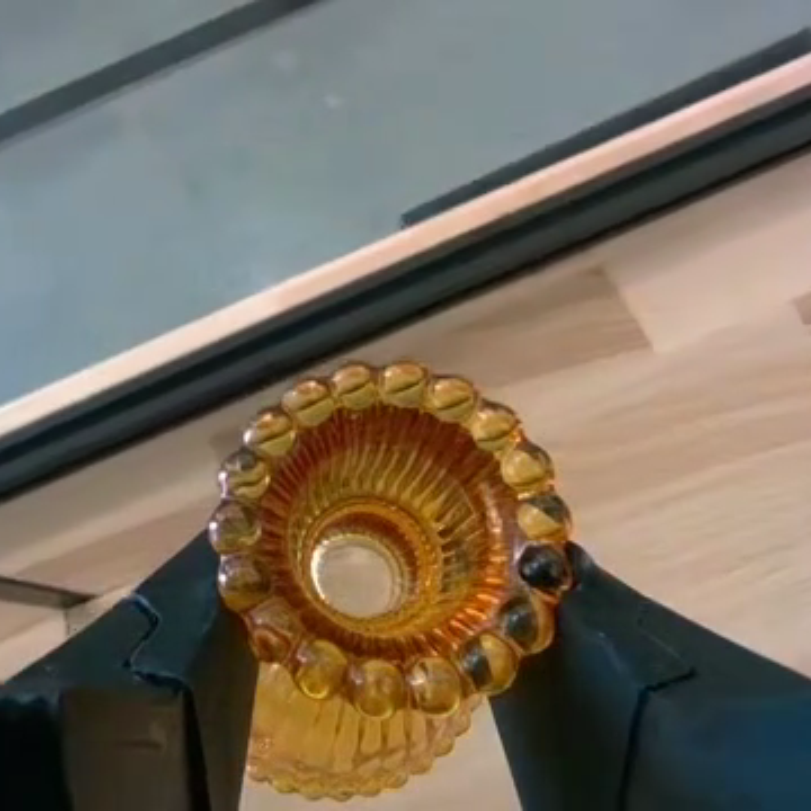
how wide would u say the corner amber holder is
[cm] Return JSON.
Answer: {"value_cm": 3.7}
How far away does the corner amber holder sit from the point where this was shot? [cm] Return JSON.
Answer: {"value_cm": 9.2}
